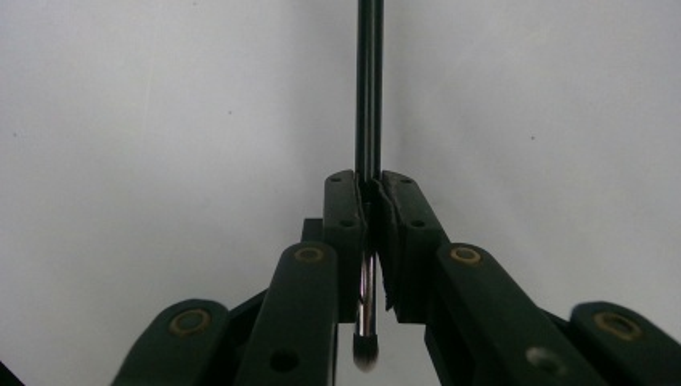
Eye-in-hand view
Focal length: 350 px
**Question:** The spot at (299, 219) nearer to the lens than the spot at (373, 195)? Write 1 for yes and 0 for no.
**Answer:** 0

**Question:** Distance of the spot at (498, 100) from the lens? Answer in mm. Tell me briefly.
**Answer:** 139 mm or so.

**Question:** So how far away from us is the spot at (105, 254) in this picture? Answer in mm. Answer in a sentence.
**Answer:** I'd estimate 134 mm.

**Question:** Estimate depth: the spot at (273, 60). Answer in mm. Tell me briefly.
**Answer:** About 132 mm.

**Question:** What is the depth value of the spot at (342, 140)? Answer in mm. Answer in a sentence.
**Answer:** The spot at (342, 140) sits about 136 mm away.

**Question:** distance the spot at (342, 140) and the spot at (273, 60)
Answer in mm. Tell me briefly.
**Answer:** roughly 40 mm

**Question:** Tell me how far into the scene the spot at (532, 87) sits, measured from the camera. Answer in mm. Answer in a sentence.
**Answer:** It's about 140 mm away.

